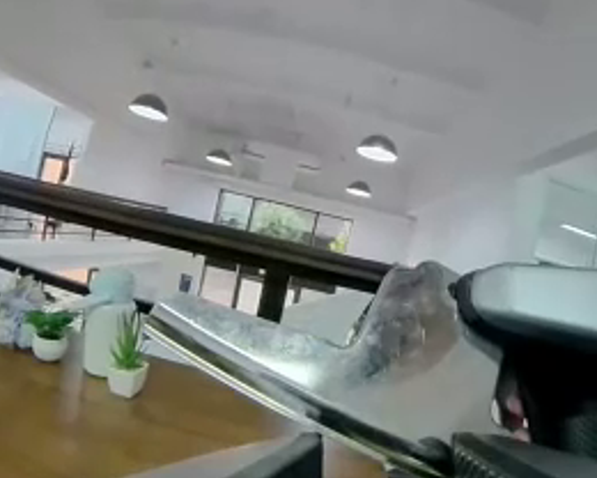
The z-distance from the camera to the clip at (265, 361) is 0.12m.
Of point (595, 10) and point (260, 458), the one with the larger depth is point (595, 10).
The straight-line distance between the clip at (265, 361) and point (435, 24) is 3.94m.
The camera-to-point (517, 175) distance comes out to 3.04m.
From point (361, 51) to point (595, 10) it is 2.54m.
